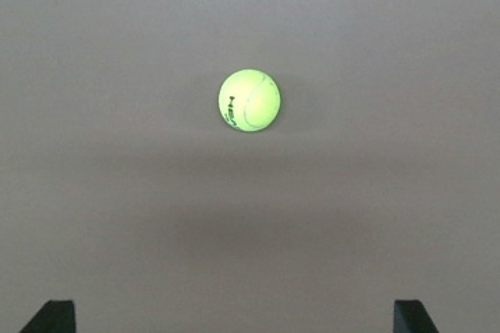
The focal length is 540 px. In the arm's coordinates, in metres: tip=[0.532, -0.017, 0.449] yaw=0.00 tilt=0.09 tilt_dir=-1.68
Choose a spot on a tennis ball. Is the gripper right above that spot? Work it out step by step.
Tennis ball: pixel (248, 92)
Going straight down, the gripper lands at: (264, 96)
Offset right in the picture ≈ -0.016 m
Offset up in the picture ≈ 0.005 m
Picture right, in the arm's axes = (cos(yaw), sin(yaw)) = (cos(0.00), sin(0.00)) = (1.000, 0.000)
Picture up, in the arm's axes = (-sin(yaw), cos(yaw)) = (0.000, 1.000)
Move = offset right × picture right + offset up × picture up = -0.016 × (1.000, 0.000) + 0.005 × (0.000, 1.000) = (-0.016, 0.005) m
New position = tip + move = (0.532, -0.017) + (-0.016, 0.005) = (0.516, -0.012) m
Distance to move = √((-0.016)² + 0.005²) = 0.017 m
Lined up (within 0.02 m)? 0.017 < 0.02, so yes
